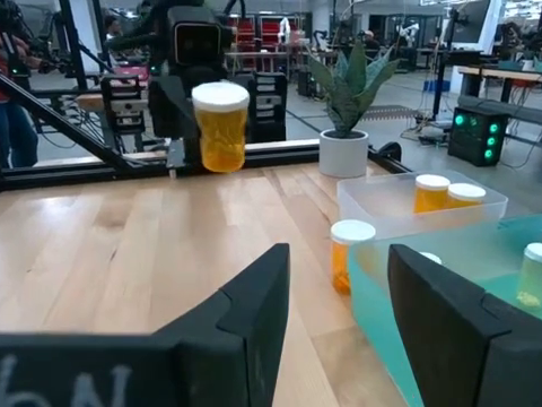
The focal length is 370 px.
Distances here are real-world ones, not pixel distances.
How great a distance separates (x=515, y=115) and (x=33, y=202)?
3.530m

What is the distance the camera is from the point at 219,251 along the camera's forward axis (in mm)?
487

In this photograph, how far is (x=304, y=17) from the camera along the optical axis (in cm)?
468.2

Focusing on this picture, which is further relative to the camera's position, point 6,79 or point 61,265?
point 6,79

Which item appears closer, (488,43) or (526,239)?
(526,239)

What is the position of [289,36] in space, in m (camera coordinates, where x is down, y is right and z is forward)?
(-2.133, 0.248, 4.628)

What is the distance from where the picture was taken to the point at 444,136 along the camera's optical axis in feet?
12.552

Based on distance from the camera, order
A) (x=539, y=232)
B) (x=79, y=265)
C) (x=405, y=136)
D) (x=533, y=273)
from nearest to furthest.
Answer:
(x=533, y=273) < (x=539, y=232) < (x=79, y=265) < (x=405, y=136)

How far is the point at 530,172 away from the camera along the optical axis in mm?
2997

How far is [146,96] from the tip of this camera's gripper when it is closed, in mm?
333

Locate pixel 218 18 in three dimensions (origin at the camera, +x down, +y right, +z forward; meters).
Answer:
(-0.191, -0.053, 0.381)

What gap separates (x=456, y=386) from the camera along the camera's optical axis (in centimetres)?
6.5

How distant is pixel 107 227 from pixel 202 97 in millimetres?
342

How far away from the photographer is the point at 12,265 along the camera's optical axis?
18.65 inches

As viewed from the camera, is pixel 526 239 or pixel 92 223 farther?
pixel 92 223

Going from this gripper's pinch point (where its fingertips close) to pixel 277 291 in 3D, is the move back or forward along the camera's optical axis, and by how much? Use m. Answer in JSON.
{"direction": "back", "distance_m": 0.021}

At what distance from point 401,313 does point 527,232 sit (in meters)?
0.405

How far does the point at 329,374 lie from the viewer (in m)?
0.299

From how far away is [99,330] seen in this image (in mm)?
361

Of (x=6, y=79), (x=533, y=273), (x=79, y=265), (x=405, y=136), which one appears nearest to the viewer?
(x=533, y=273)

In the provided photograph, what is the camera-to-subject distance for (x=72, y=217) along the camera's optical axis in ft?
1.938

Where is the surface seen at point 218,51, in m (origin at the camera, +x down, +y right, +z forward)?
(-0.159, -0.054, 0.385)

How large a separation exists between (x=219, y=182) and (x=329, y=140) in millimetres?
228

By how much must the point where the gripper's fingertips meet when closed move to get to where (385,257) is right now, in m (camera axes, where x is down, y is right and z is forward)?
(0.036, 0.096, 0.252)

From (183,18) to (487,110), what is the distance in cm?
351.0

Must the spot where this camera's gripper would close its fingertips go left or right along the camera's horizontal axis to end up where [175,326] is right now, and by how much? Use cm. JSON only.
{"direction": "left", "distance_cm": 3.7}

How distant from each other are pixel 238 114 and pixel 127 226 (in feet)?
1.083
